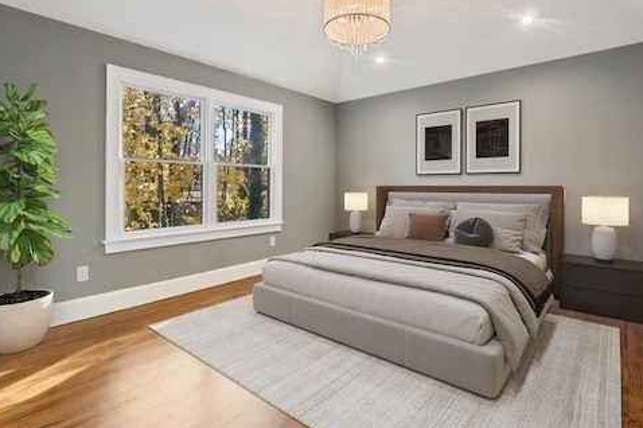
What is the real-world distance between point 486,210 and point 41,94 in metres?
4.39

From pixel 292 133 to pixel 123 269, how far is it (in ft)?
9.19

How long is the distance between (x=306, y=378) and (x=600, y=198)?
314 cm

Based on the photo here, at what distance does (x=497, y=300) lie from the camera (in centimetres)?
216

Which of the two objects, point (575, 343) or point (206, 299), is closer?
point (575, 343)

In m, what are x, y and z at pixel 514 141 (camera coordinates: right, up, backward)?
(2.29, 0.86, -4.06)

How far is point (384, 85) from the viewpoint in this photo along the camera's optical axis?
504 cm

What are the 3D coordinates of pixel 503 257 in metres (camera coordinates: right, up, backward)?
(1.53, -0.36, -2.93)

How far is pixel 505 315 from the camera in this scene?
2.11 meters

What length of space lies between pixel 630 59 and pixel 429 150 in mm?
2234

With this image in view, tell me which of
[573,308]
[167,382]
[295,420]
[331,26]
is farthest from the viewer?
[573,308]

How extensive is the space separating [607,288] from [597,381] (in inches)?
55.1

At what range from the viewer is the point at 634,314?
3.02m

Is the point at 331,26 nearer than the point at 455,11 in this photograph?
Yes

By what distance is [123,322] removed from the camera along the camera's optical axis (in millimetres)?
3212

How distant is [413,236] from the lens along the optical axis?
12.8ft

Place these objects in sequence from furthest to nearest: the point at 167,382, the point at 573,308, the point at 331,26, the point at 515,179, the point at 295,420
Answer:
the point at 515,179
the point at 573,308
the point at 331,26
the point at 167,382
the point at 295,420

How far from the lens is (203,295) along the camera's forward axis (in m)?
3.94

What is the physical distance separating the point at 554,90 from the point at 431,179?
175cm

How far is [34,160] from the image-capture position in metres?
2.58

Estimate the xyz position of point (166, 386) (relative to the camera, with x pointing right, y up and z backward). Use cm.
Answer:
(-93, -103, -221)

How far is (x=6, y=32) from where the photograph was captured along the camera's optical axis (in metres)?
2.75

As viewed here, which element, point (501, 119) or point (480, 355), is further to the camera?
point (501, 119)
